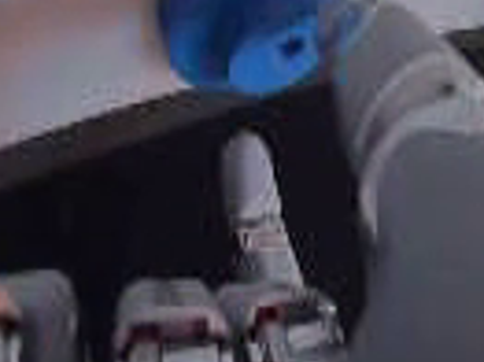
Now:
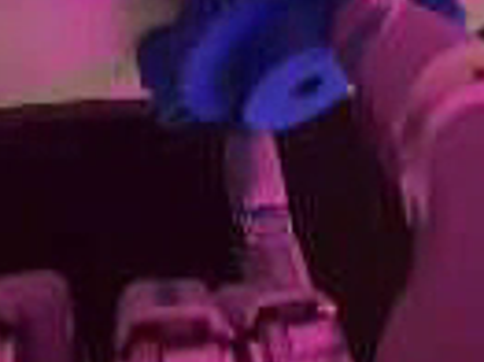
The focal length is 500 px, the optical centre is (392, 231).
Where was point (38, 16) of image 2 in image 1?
out of view
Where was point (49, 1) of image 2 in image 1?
out of view
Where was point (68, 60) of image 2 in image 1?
out of view
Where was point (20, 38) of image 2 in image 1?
out of view
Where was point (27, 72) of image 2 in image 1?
out of view
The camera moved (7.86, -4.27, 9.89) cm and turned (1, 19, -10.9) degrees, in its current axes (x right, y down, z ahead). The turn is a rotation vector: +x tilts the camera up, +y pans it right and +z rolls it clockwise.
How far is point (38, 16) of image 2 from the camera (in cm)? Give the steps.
In image 1: out of view, so can't triangulate
Depth ≈ 9.8 cm
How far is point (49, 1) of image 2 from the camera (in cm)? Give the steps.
In image 1: out of view, so can't triangulate
Depth ≈ 9.6 cm
